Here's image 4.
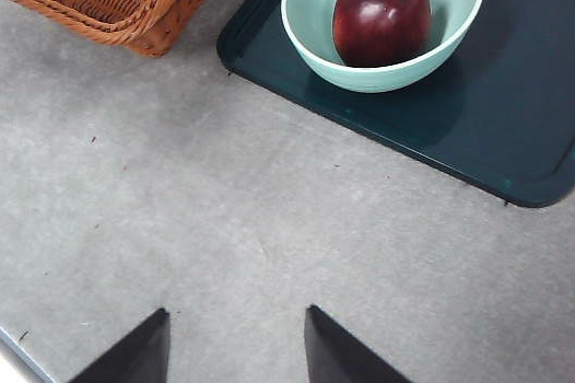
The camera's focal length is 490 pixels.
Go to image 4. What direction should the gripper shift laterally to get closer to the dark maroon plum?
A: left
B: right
B
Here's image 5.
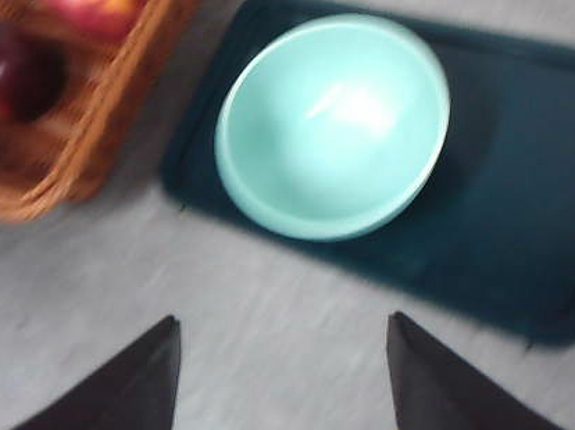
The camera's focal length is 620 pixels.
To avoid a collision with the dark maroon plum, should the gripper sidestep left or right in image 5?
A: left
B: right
B
